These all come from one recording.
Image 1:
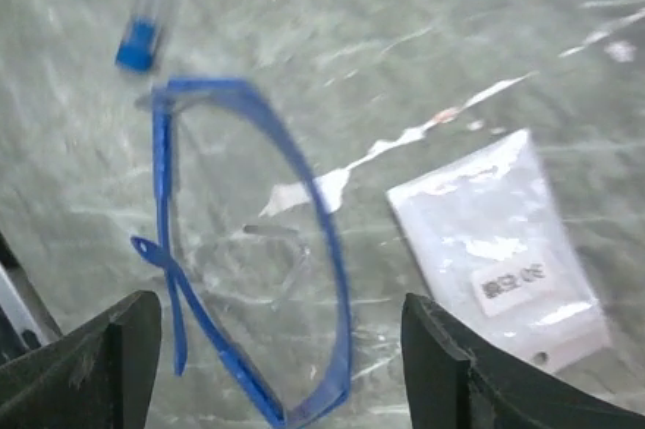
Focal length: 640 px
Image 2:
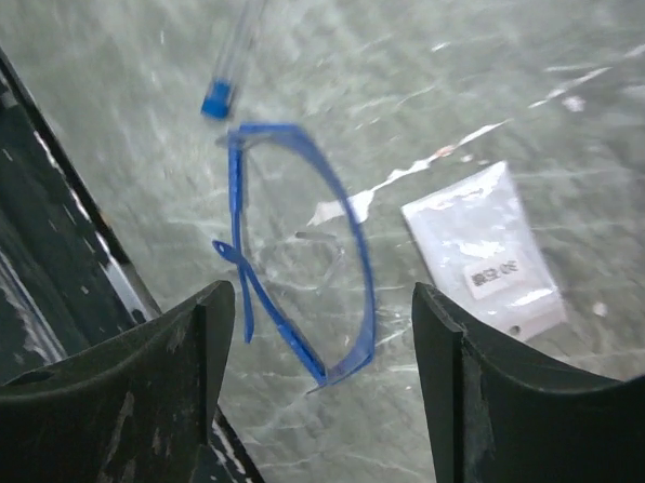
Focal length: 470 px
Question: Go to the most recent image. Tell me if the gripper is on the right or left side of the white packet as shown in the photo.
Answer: Left.

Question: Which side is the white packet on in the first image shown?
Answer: Right.

